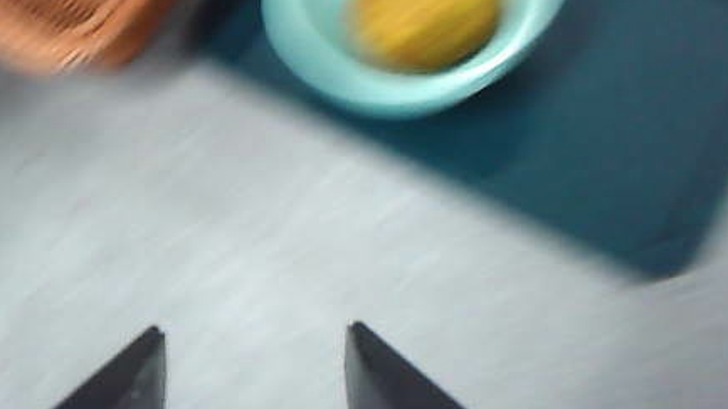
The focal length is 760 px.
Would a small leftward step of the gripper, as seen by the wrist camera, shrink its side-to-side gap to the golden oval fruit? No
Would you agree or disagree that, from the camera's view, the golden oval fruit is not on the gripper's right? Disagree
